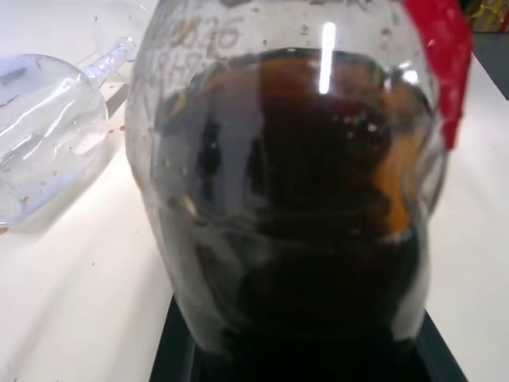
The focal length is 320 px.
Would you say the surface at [35, 367] is behind the surface at [78, 208], depth-wise, from the camera's view?
Answer: no
Could you check which is nearer to the camera, the surface at [26, 368] or the surface at [496, 253]?
Answer: the surface at [26, 368]
The surface at [463, 179] and the surface at [131, 244]: which one is nearer to the camera?
Answer: the surface at [131, 244]
depth of the surface at [481, 273]
In millimetres, please. Spell it out.
Answer: one hundred forty-nine millimetres
